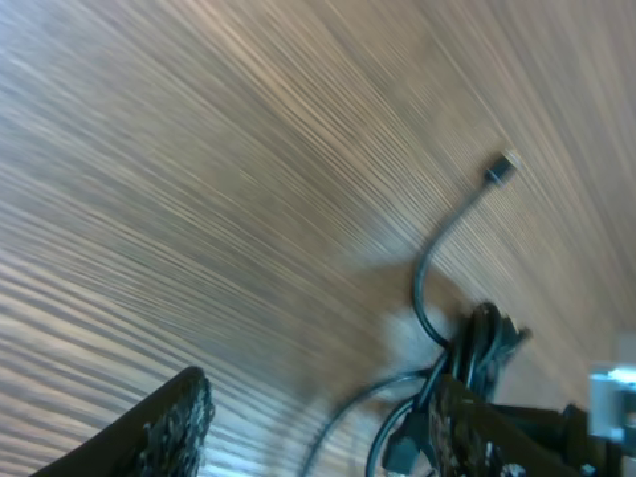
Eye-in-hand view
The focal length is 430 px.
### Find the real distance, not the image one, between the surface at (626, 451) and the surface at (109, 296). Answer in m. Reply in plain English.
roughly 0.24 m

### Calculate the distance from the surface at (412, 432) to the surface at (97, 149). Answer in m. Reply in plain English.
0.23 m or so.

### What depth would a depth sensor at the camera report for the surface at (188, 236) in m? Reply in plain English.
0.20 m from the camera.

